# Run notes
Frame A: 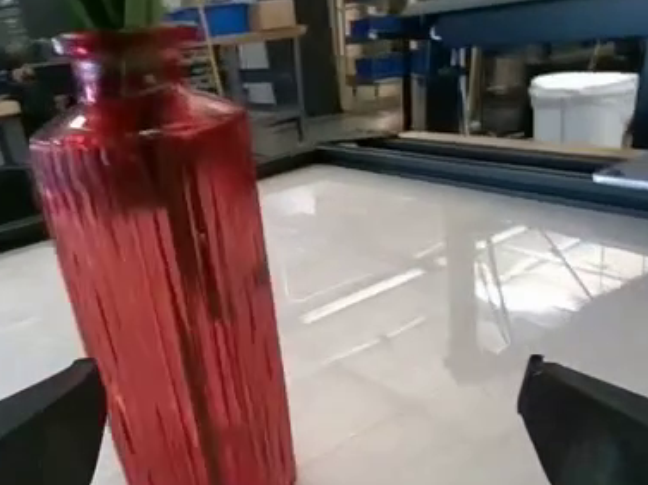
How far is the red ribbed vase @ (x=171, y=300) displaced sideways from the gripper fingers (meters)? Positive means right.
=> -0.03
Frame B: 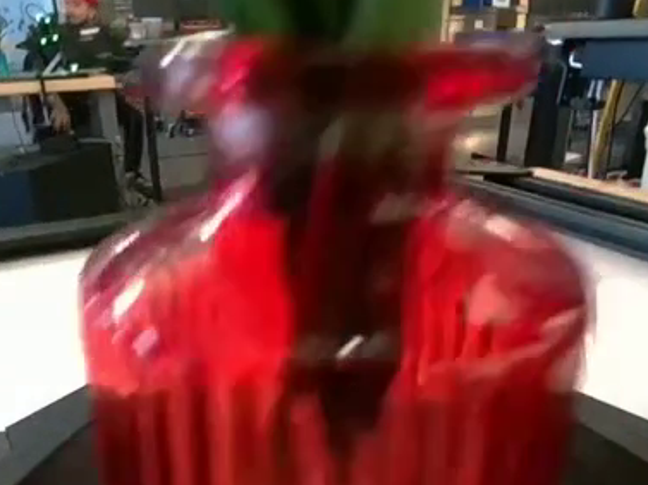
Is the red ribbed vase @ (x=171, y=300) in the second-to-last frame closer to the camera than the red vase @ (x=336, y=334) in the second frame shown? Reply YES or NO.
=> NO
